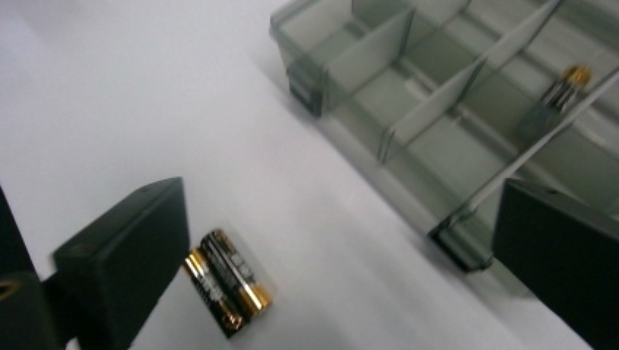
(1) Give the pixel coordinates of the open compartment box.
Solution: (451,110)
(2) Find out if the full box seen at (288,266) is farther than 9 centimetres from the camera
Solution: Not in this picture.
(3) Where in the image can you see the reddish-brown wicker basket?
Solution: No reddish-brown wicker basket in this image.
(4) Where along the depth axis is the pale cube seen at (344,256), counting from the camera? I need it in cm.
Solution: Not in the image.
